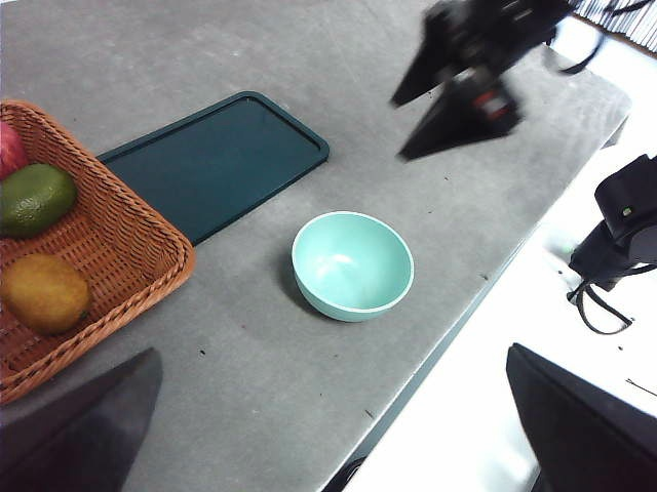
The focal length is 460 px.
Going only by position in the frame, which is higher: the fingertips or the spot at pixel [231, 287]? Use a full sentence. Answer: The spot at pixel [231, 287] is higher in the frame.
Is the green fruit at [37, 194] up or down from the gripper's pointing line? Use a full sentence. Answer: In the gripper's own frame, the vertical direction toward the green fruit at [37, 194] is down.
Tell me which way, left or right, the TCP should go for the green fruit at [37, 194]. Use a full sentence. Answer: Relative to the end effector, the green fruit at [37, 194] falls on the left.
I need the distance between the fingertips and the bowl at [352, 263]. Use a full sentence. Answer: From the fingertips, the distance to the bowl comes to 37.8 centimeters.
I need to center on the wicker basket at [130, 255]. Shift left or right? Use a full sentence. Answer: To center on the wicker basket, the arm must translate left.
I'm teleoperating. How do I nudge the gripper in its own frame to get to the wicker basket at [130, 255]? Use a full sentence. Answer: Measured from the fingertips in the gripper's own frame, the wicker basket at [130, 255] lies 19.7 centimeters left, 9.3 centimeters down and 31.0 centimeters forward.
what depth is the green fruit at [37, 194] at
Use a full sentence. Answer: The green fruit at [37, 194] lies at roughly 42.0 centimeters from the camera.
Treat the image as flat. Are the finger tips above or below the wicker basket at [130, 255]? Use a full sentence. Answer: In the image, the finger tips are below the wicker basket at [130, 255].
